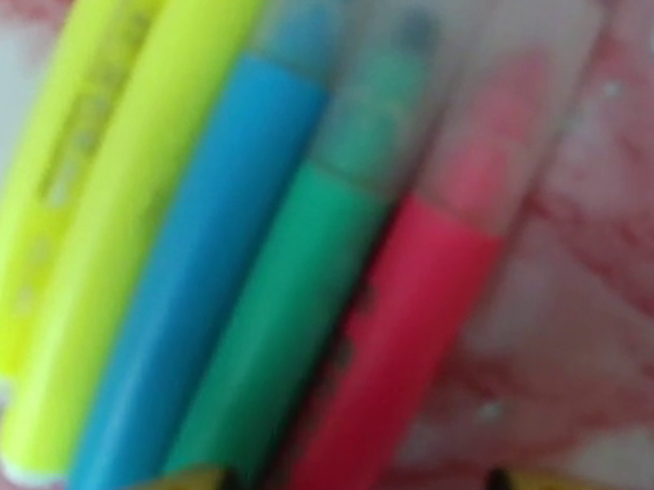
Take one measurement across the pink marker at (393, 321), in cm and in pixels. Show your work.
Actual size ≈ 1.5 cm
Edges: (356, 303), (452, 349)
Size in the image = √((452 − 356)² + (349 − 303)²) = 106 px
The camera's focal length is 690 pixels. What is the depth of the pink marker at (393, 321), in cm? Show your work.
Depth = focal length × actual size / size in the image = 690 × 1.5 / 106 = 9.8 cm
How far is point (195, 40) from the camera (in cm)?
9.6
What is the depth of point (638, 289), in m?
0.10
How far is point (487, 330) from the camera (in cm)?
10.1
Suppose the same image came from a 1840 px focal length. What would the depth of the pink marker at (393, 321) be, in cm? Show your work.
Depth = focal length × actual size / size in the image = 1840 × 1.5 / 106 = 26.0 cm
